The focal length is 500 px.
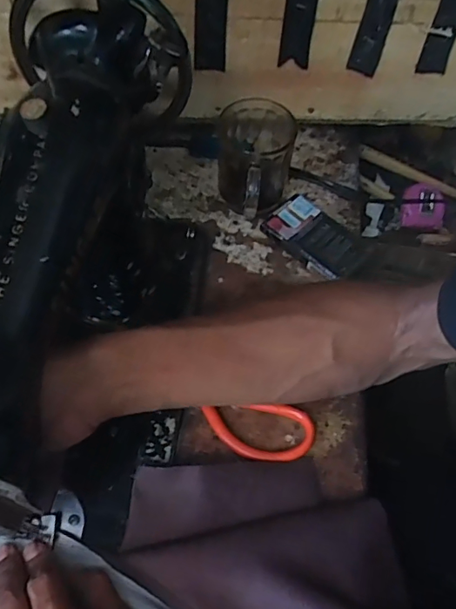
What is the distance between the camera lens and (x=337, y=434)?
1.307 feet

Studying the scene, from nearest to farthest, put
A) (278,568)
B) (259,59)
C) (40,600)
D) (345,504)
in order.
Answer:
1. (40,600)
2. (278,568)
3. (345,504)
4. (259,59)

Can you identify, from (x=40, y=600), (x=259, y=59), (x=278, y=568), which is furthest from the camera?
(x=259, y=59)

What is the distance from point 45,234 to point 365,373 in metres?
0.24

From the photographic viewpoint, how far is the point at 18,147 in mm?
293

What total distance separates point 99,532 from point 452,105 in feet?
1.80

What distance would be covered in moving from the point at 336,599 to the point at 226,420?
0.15 meters

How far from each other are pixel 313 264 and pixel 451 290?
0.16 metres

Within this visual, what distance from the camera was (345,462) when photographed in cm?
38.7

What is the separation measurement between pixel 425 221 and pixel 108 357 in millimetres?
477

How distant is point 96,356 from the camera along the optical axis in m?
0.32

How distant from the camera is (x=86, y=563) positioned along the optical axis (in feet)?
1.11

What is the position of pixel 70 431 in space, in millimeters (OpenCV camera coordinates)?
(-103, 83, 322)

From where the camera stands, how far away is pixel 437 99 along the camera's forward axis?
0.55 meters

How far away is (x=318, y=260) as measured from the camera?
46.8 centimetres

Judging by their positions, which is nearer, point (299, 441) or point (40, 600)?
point (40, 600)

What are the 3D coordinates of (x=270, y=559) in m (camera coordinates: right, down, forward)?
(0.028, 0.171, 0.327)

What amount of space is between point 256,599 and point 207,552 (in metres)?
0.04

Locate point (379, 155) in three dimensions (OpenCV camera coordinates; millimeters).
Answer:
(191, -186, 637)

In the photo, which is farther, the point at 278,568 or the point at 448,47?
the point at 448,47

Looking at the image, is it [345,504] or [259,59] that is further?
[259,59]

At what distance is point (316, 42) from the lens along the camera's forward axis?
19.24 inches

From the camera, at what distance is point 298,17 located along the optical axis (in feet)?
1.54
